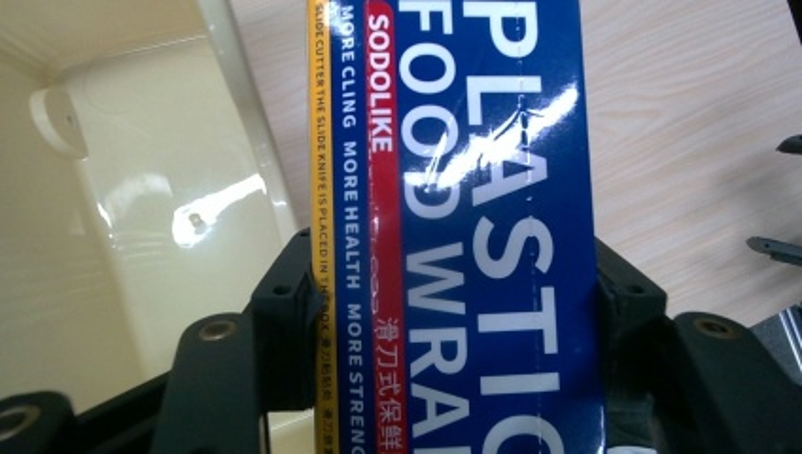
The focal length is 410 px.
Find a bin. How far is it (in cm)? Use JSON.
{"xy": [142, 190], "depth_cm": 32.2}
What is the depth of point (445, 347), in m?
0.08
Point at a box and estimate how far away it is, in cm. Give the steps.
Location: (454, 227)
Edges: (321, 231), (593, 222)
Apparent size = √((593 − 321)² + (231 − 222)²) = 272 px
Actual size ≈ 5.4 cm
Distance from the camera = focal length × actual size / apparent size = 410 × 5.4 / 272 = 8.1 cm
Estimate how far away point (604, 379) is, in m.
0.08
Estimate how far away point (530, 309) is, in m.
0.08
